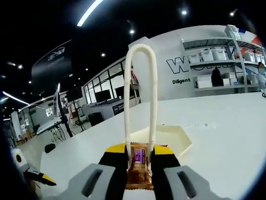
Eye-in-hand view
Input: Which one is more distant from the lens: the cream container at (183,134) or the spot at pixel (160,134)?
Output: spot at pixel (160,134)
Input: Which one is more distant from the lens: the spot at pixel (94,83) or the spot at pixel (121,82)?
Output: spot at pixel (94,83)
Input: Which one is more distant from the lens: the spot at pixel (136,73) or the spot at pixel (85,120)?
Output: spot at pixel (85,120)
